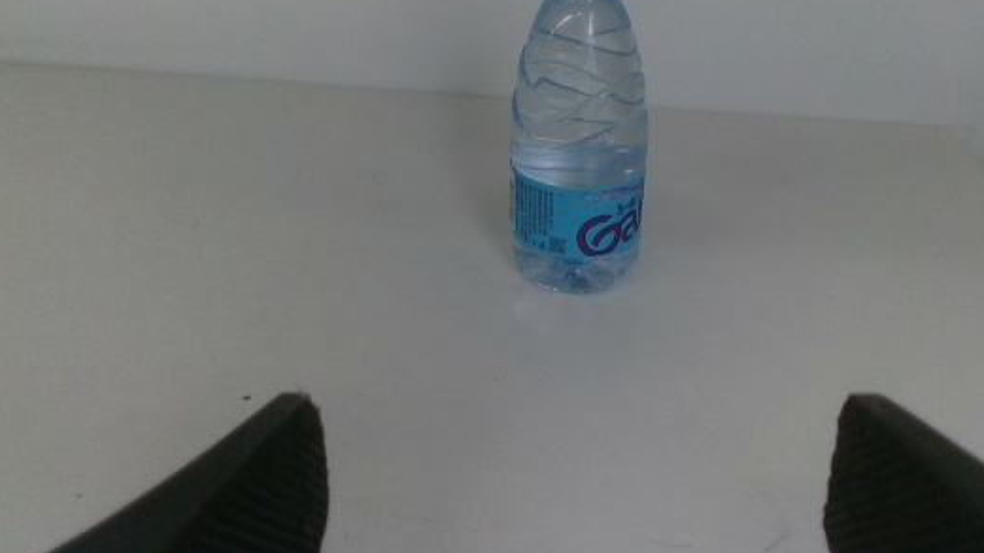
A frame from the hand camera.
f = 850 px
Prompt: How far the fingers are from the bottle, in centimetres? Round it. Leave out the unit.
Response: 27

